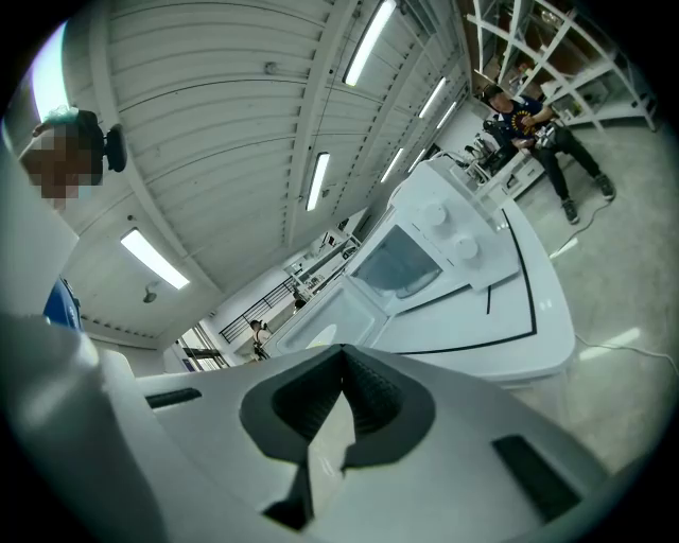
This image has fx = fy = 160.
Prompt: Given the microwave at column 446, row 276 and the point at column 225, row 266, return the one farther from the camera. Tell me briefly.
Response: The point at column 225, row 266, it's more distant.

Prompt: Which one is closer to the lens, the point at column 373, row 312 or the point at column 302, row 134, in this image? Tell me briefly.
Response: The point at column 373, row 312 is nearer the lens.

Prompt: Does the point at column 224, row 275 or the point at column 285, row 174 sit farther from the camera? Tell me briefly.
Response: The more distant is the point at column 224, row 275.

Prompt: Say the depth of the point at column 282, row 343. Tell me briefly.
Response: Maybe 0.41m.

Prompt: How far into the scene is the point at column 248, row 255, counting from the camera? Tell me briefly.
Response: 3.01m.

